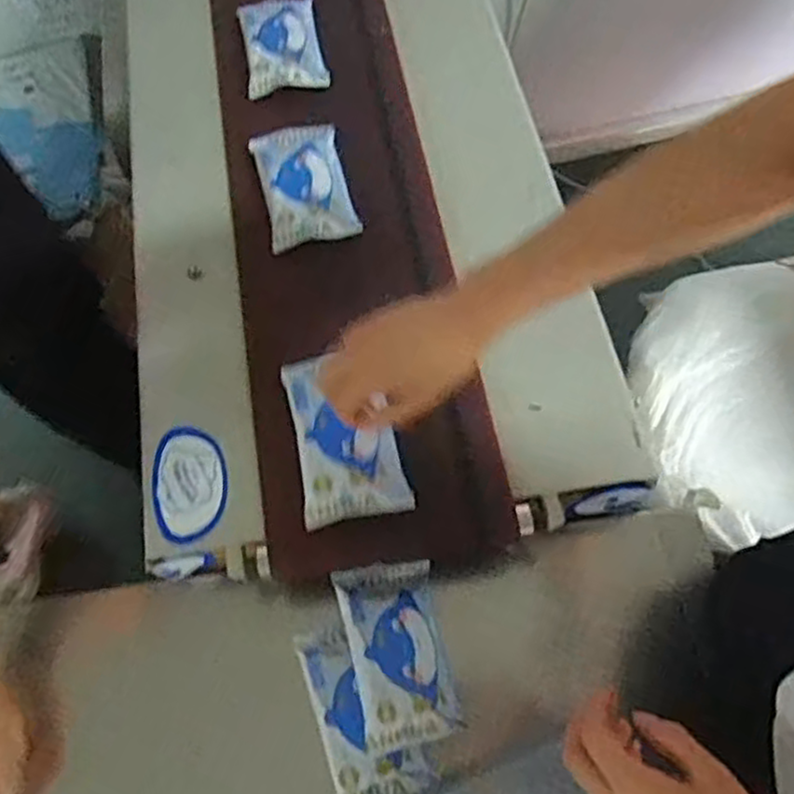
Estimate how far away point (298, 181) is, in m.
0.700
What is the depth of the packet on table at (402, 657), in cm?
58.9
